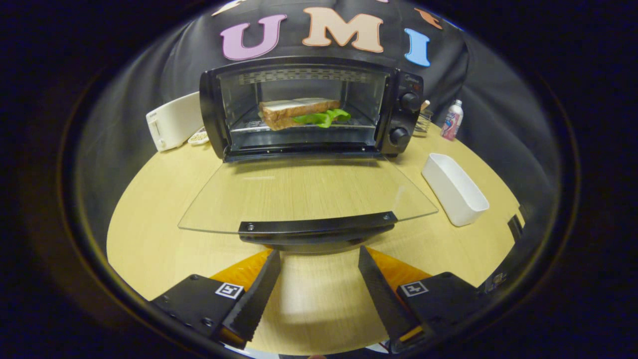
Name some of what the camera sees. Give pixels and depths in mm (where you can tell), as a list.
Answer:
- table (149, 224)
- black handle bar (317, 225): 124 mm
- white tray (454, 188): 171 mm
- black toaster oven (311, 107): 186 mm

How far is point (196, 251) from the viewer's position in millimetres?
131

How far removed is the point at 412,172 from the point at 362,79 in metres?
0.21

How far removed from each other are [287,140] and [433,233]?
0.838ft

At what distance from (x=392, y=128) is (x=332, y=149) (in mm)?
102

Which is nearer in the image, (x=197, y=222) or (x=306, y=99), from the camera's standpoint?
(x=197, y=222)

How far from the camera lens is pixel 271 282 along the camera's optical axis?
0.10 meters

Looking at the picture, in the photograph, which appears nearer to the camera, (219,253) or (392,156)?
(219,253)

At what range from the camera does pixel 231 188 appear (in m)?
0.20

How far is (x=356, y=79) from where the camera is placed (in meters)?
0.23

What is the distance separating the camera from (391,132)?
226 millimetres

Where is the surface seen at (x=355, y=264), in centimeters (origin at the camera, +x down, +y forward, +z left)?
(8.9, 14.2, -3.2)

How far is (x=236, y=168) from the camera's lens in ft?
0.76

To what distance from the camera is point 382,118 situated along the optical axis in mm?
214

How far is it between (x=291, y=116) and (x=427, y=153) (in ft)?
1.08

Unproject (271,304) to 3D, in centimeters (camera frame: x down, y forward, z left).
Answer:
(12.2, 10.2, 4.6)

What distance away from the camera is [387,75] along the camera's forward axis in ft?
0.54

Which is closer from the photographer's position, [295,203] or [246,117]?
[295,203]
